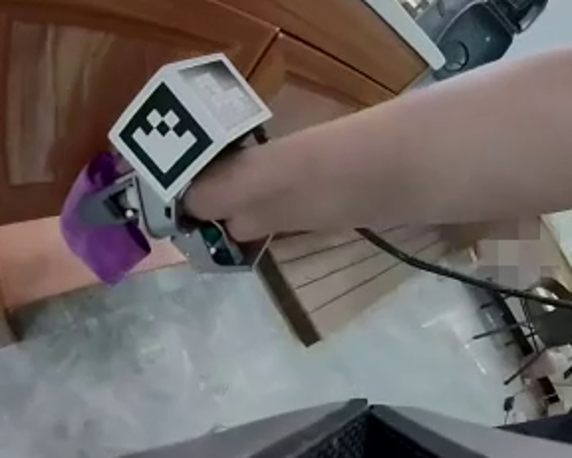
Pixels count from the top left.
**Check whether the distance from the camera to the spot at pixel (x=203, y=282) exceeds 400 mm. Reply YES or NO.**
YES

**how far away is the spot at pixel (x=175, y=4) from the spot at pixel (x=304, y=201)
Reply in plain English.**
Roughly 203 mm in a straight line.

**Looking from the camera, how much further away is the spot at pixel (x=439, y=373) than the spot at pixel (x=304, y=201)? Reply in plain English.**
Roughly 1039 mm.

